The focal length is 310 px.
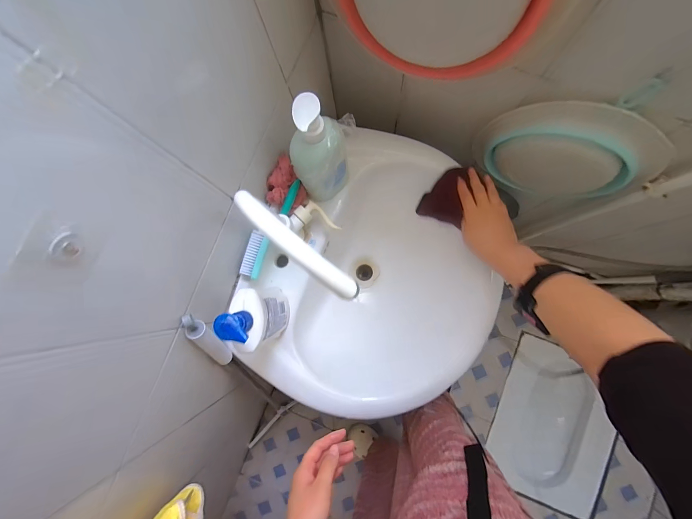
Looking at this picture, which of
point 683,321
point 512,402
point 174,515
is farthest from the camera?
point 512,402

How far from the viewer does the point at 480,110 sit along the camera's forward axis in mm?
558

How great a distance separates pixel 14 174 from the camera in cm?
19.1

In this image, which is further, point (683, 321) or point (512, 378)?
point (512, 378)

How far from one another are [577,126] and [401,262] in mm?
378

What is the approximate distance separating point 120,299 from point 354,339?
0.411m

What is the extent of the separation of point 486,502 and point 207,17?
26.27 inches

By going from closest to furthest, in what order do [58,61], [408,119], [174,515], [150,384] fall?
[58,61], [150,384], [174,515], [408,119]

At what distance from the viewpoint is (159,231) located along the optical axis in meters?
0.339

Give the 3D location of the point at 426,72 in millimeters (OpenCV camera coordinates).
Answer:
(115, -269, 441)

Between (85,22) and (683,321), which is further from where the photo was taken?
(683,321)

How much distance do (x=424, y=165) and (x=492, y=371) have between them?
78.9 centimetres

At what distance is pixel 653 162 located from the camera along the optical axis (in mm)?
459

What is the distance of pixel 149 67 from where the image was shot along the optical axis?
0.270m

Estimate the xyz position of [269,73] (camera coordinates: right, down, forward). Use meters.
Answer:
(-0.104, -0.252, 0.416)

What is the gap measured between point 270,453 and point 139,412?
92.8cm

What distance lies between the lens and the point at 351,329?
2.067 ft

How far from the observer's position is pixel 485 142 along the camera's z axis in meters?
0.603

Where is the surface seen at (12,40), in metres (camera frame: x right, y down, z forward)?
(-0.187, -0.123, 0.172)

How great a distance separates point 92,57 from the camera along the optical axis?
0.723 feet

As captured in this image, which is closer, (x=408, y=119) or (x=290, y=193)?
(x=290, y=193)

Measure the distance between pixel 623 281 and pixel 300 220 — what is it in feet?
3.271

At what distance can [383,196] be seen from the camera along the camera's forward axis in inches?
25.62
